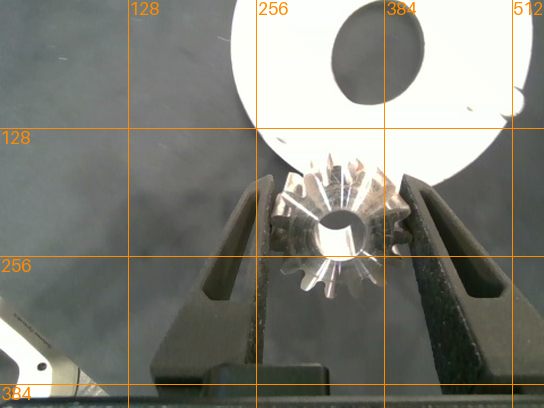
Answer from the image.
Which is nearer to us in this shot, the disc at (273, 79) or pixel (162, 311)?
the disc at (273, 79)
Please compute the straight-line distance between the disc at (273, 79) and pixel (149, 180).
9.1 centimetres
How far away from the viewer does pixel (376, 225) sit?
10.2 centimetres
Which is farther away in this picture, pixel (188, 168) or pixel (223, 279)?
pixel (188, 168)
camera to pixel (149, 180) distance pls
21.5 centimetres
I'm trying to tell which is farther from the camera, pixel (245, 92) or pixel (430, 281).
pixel (245, 92)
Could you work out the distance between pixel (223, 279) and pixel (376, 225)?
4.6 centimetres
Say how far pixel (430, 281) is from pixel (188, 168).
15.3 centimetres
